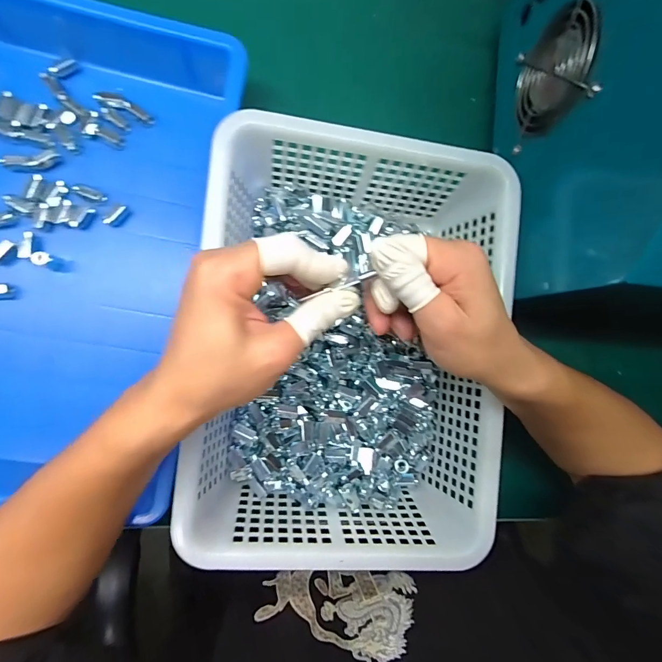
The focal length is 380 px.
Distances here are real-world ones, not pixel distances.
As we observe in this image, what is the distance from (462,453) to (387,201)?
0.752 feet

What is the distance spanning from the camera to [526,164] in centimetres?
31.7

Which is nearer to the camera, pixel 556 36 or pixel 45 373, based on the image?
pixel 556 36

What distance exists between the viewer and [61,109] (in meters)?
0.315

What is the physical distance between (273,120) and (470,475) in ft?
1.018

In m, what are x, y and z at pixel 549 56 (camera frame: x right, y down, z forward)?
(0.168, -0.212, 0.292)

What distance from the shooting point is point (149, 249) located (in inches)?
13.16

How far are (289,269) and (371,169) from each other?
15.8 cm

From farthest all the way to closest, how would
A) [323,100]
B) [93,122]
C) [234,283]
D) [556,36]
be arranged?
[323,100] → [93,122] → [556,36] → [234,283]

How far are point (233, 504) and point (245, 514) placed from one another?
1.4cm

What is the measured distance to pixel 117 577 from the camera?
1.506 feet

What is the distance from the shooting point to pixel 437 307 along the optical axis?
20.1 cm

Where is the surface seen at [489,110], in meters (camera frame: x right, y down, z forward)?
(0.157, -0.219, 0.375)

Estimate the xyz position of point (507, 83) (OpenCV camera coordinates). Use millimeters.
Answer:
(162, -227, 347)

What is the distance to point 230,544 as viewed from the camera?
0.873 ft

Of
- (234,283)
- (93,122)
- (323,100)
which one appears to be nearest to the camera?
(234,283)

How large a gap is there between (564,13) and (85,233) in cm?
41.2

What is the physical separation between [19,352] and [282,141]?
284mm

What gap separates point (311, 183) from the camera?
33.0 centimetres

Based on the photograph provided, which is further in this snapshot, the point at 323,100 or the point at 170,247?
the point at 323,100

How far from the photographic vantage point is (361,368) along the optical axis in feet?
1.089

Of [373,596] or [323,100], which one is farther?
[323,100]

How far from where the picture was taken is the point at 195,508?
0.864 feet
